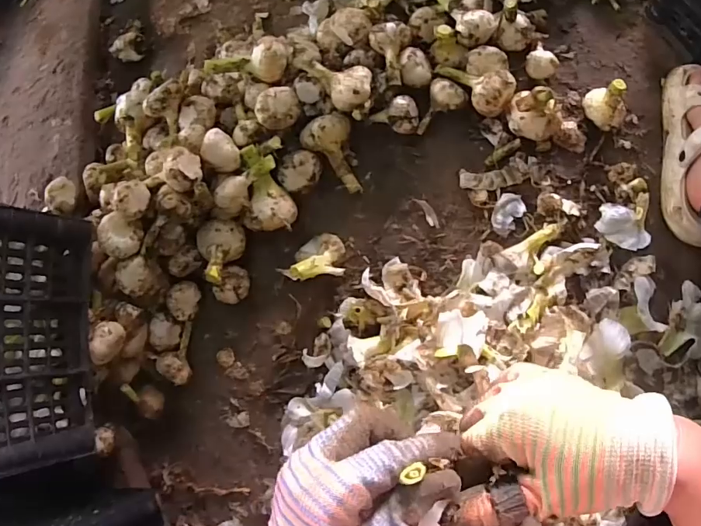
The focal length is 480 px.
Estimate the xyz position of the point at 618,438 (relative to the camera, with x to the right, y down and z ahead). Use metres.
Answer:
(0.123, 0.077, 0.183)

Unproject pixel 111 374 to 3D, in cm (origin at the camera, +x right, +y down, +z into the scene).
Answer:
(-34.0, 13.9, 59.8)

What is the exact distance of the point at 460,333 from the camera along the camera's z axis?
47.5cm

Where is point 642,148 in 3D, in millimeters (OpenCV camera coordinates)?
(378, -172, 541)

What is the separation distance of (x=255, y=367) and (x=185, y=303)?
0.435 feet

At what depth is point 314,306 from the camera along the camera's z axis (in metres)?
0.630

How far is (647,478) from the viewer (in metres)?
0.173

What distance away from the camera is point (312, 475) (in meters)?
0.203

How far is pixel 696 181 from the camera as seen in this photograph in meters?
0.459

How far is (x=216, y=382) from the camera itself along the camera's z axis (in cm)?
64.7

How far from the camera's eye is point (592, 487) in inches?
7.17

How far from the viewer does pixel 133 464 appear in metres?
0.588

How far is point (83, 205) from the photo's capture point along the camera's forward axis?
0.699m
